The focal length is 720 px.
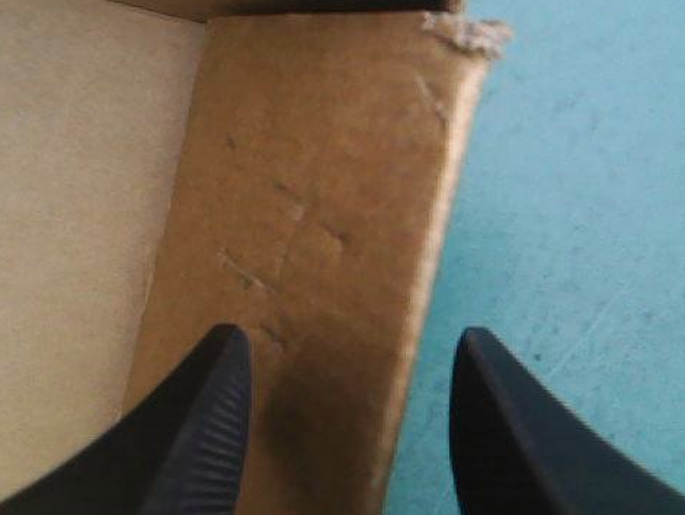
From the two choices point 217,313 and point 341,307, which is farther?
point 217,313

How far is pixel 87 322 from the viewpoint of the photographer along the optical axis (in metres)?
0.212

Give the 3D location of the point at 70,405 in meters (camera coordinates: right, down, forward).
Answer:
(-0.079, 0.042, 0.214)

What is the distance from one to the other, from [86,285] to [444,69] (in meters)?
0.145

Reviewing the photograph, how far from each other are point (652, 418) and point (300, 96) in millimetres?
149

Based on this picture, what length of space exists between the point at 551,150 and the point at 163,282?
115 mm

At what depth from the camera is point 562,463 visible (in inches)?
3.23

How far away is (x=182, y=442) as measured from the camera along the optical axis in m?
0.085

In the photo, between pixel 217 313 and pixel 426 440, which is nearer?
pixel 217 313

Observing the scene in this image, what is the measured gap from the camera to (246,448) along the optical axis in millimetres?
122

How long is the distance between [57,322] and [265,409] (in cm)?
10.7

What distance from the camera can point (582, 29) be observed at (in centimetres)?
20.2

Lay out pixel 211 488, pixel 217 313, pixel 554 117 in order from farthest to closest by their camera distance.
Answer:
pixel 554 117
pixel 217 313
pixel 211 488

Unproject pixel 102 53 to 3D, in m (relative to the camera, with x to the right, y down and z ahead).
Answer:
(-0.069, -0.059, 0.203)

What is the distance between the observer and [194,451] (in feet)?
0.287

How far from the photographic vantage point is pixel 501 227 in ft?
0.686

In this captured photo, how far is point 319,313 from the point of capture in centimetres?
11.9

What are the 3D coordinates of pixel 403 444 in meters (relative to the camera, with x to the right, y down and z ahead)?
(0.018, 0.054, 0.217)

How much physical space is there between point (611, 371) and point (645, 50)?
0.093m

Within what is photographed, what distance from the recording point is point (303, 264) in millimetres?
126

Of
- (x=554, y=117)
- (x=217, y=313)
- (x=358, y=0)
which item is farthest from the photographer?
(x=554, y=117)

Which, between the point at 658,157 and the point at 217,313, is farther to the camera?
the point at 658,157

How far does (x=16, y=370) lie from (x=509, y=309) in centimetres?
14.4
